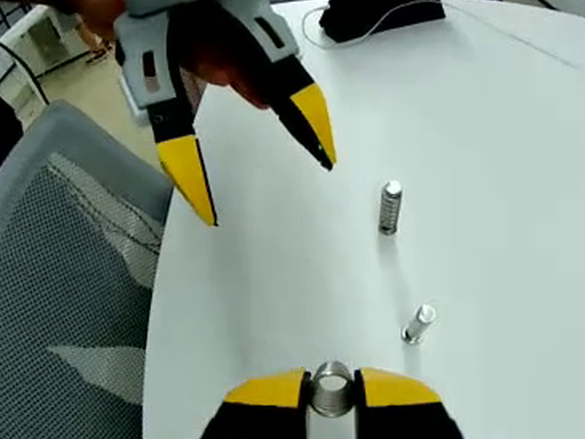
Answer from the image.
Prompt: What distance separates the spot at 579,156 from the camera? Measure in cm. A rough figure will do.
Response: 29 centimeters

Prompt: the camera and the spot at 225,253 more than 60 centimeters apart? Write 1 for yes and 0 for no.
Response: 0

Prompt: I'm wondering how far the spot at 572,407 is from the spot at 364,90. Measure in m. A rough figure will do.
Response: 0.41 meters

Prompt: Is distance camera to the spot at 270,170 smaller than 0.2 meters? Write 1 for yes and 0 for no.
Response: 0

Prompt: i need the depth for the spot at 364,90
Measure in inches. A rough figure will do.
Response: 15 inches

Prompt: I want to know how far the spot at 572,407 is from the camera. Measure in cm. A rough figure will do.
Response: 16 centimeters

